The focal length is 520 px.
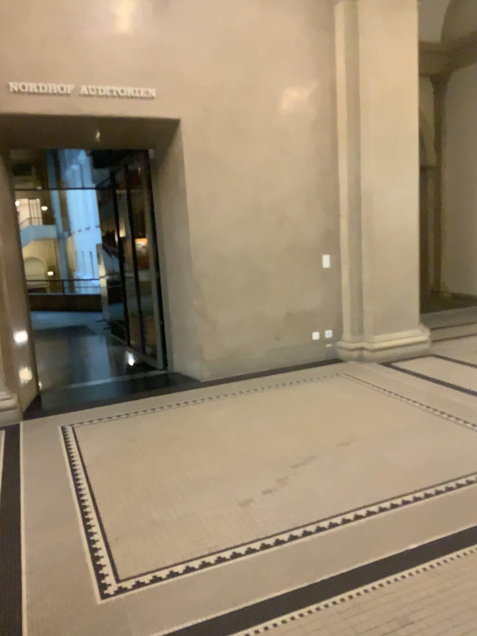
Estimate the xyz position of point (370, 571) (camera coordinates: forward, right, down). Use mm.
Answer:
(2359, 597, 1170)

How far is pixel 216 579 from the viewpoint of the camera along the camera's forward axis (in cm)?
237

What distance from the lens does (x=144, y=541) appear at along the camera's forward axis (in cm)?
268

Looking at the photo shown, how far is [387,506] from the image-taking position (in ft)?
9.52

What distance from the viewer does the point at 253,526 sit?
277 cm

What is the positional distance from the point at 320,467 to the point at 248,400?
5.10 ft

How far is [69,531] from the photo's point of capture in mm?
2809

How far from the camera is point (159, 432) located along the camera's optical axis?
4203 mm

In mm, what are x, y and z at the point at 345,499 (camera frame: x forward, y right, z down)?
(3002, 617, 1077)

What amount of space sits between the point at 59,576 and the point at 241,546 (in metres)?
0.86

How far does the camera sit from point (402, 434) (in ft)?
12.6

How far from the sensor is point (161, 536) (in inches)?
107

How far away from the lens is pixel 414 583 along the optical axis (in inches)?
89.1

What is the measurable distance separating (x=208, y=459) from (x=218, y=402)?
1263mm

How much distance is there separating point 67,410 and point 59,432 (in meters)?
0.67

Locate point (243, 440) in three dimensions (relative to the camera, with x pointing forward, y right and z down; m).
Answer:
(3.96, 0.05, 0.97)
